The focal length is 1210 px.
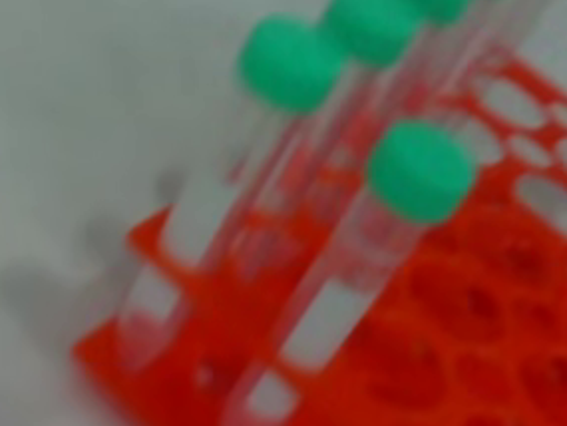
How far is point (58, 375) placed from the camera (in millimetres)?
306

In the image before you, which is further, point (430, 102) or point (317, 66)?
point (430, 102)

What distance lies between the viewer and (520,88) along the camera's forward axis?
1.383 ft

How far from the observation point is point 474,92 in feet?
1.32

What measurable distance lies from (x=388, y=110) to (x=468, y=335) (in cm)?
6.8

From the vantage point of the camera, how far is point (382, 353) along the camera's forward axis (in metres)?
0.30

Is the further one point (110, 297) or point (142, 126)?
point (142, 126)

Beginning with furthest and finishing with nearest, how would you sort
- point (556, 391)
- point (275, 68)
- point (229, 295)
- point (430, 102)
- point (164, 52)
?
1. point (164, 52)
2. point (430, 102)
3. point (556, 391)
4. point (229, 295)
5. point (275, 68)

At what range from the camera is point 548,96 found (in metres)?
0.42

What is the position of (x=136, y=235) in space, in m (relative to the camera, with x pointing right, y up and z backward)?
(-0.034, -0.005, -0.279)

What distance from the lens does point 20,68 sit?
39.0cm

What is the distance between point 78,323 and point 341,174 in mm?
82

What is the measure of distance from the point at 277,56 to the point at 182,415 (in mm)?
104

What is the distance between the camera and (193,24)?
0.46 metres

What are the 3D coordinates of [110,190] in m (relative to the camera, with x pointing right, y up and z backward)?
(-0.053, 0.007, -0.367)

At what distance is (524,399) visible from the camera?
0.30 metres

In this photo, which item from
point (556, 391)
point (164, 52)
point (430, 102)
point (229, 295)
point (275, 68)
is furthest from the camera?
point (164, 52)

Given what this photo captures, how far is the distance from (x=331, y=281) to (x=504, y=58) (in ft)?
0.59

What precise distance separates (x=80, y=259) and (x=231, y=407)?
0.08 meters

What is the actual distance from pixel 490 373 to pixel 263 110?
9.9 cm

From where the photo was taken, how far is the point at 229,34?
18.13 inches

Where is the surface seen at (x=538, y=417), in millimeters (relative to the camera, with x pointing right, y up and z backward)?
(61, -50, -299)

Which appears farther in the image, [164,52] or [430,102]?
[164,52]
